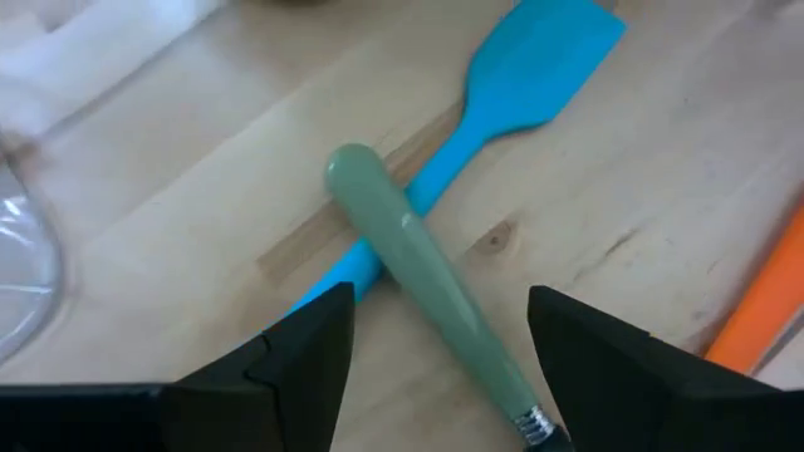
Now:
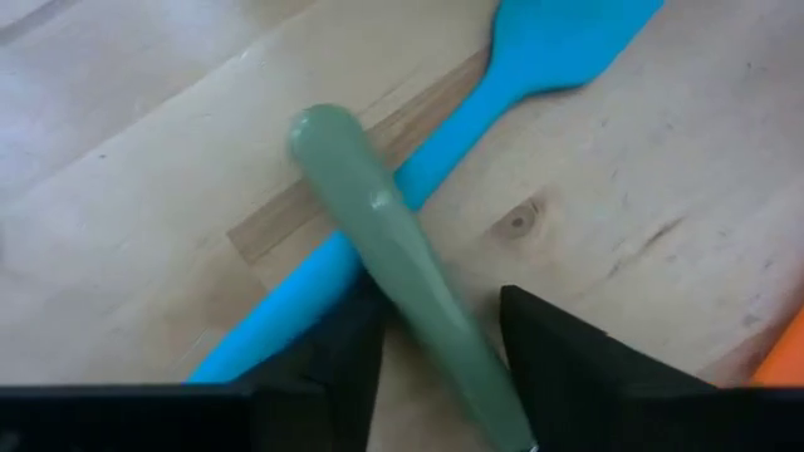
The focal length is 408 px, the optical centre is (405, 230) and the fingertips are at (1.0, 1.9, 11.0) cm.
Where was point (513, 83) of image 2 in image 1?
[484, 126]
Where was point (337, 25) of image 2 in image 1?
[342, 87]
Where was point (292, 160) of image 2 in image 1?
[325, 189]
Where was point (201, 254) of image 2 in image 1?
[236, 278]
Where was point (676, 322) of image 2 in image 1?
[636, 318]
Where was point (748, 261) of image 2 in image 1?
[695, 264]
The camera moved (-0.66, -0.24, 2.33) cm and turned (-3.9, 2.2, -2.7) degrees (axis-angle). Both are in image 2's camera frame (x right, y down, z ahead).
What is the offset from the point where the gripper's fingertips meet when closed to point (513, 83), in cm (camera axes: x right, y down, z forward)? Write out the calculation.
Same point in image 1: (484, 126)
Lens distortion: small
With the camera's turn undone = (484, 126) rotated by (3.9, -2.2, 2.7) degrees = (475, 100)
Shift in x = 475 - 513 = -38 px
Pixels from centre = 475 - 405 = 70 px
Depth = (focal length × move right - pixels from centre × move ahead) / shift = (408 × (-0.66) - 70 × 2.33) / (-38) = (-269.28 - 163.1) / (-38) = -432.38 / (-38) = 11.4 cm
Right of the camera = (x - centre x) × depth / focal length = (513 - 405) × 11.4 / 408 = 3.0 cm
Down from the camera = (y - centre y) × depth / focal length = (83 - 230) × 11.4 / 408 = -4.1 cm
Offset = (right, down, depth) - fingertips = (3.0, -4.1, 11.4) - (1.0, 1.9, 11.0) = (2.0, -6.0, 0.4) cm
Would closing now pinch that exact spot? no
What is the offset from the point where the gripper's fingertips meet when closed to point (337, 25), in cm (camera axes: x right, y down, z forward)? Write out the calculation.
Same point in image 1: (342, 87)
Lens distortion: small
With the camera's turn undone = (342, 87) rotated by (3.9, -2.2, 2.7) degrees = (332, 51)
Shift in y = 51 - 25 = 26 px
Pixels from centre = 51 - 230 = -179 px
Depth = (focal length × move down - pixels from centre × move ahead) / shift = (408 × (-0.24) - (-179) × 2.33) / 26 = (-97.92 - (-417.07)) / 26 = 319.15 / 26 = 12.3 cm
Right of the camera = (x - centre x) × depth / focal length = (337 - 405) × 12.3 / 408 = -2.1 cm
Down from the camera = (y - centre y) × depth / focal length = (25 - 230) × 12.3 / 408 = -6.2 cm
Offset = (right, down, depth) - fingertips = (-2.1, -6.2, 12.3) - (1.0, 1.9, 11.0) = (-3.1, -8.1, 1.3) cm
Would closing now pinch that exact spot? no
